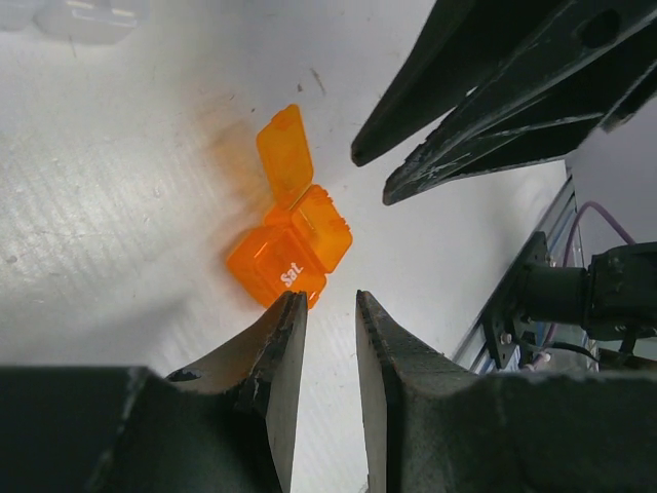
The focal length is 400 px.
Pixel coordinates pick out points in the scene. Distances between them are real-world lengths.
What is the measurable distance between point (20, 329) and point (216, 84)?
0.394 ft

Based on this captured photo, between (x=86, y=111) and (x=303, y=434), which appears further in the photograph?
(x=303, y=434)

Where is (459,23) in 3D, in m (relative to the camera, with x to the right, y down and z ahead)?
(0.040, -0.070, 0.124)

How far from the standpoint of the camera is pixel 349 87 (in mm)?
242

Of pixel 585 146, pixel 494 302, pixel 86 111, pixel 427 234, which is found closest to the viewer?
pixel 86 111

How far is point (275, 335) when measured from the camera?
98mm

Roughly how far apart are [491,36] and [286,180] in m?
0.092

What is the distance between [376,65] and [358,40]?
0.067ft

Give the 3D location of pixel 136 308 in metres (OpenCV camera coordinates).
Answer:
(-0.073, 0.022, 0.151)

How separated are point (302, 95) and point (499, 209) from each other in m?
0.279

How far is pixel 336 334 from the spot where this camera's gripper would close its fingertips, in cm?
8.8

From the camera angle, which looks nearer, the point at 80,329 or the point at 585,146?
the point at 80,329

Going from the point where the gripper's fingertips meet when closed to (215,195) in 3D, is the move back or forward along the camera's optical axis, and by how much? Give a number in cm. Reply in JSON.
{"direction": "forward", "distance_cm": 2.6}

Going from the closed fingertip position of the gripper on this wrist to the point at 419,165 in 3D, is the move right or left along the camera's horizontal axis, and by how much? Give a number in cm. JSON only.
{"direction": "right", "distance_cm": 3.0}

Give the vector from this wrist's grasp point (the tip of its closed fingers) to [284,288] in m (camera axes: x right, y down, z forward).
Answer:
(-0.019, -0.002, 0.023)

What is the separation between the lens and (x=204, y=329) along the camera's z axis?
0.172m

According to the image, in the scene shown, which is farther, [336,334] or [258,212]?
[336,334]

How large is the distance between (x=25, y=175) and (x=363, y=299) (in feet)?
0.377

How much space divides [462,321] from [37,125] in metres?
0.322

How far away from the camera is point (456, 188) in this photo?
13.49 inches

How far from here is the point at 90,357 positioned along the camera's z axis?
0.140m

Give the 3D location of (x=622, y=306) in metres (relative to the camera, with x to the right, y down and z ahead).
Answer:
(0.262, 0.050, 0.355)

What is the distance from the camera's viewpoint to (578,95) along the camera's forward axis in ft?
0.447

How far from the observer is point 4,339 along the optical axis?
0.402ft

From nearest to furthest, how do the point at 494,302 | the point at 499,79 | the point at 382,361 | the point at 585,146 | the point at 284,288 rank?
1. the point at 382,361
2. the point at 499,79
3. the point at 284,288
4. the point at 494,302
5. the point at 585,146

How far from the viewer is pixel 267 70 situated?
0.197m

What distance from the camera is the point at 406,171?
0.140 meters
